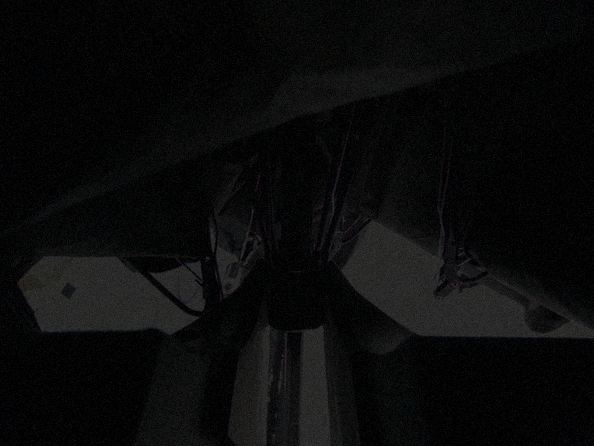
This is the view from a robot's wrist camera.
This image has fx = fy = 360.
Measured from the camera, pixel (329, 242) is 13.2cm away.
